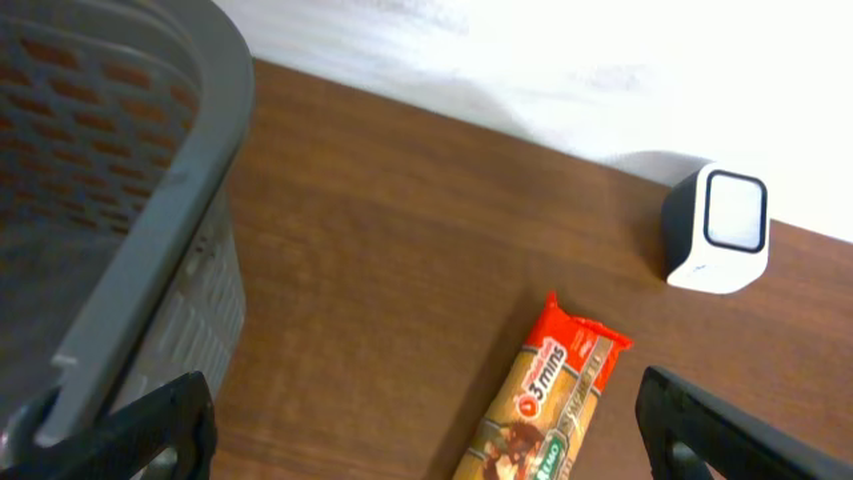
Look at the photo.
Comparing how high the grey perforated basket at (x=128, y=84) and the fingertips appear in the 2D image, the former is higher.
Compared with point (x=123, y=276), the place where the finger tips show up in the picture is lower.
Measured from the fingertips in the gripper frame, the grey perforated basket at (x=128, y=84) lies 0.159 m left, 0.047 m up and 0.170 m forward.
